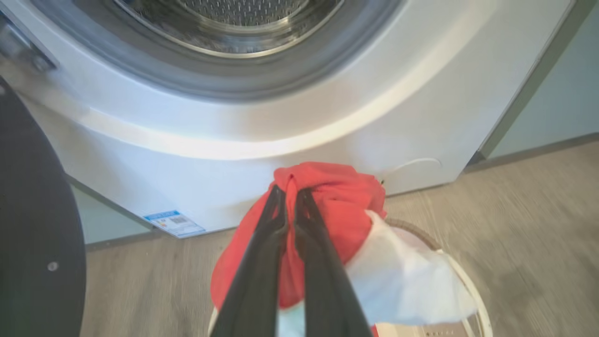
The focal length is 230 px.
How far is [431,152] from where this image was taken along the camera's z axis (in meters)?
0.369

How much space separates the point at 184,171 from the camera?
1.060ft

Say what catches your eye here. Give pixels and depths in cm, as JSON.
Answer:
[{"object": "clothes", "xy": [337, 201], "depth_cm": 9.6}]

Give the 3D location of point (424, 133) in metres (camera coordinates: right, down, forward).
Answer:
(0.178, -0.040, 0.326)

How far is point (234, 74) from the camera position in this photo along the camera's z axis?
250 mm

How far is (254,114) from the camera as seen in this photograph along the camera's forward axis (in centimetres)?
28.3

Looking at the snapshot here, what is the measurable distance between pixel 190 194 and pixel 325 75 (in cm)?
27.7

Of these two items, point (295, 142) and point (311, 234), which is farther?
point (295, 142)

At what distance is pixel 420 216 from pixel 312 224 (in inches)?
18.43

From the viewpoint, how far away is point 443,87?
26.4 centimetres

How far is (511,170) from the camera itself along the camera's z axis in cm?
49.1

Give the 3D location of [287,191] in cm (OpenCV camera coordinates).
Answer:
(-0.5, 1.2, 9.6)

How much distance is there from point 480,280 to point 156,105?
556 millimetres

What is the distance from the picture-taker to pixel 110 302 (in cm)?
49.0

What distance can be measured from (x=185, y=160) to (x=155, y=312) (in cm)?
37.6

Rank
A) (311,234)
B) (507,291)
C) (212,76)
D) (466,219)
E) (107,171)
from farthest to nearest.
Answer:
(466,219) → (507,291) → (107,171) → (212,76) → (311,234)

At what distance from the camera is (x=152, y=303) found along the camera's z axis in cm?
47.1

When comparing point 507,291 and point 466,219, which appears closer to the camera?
point 507,291
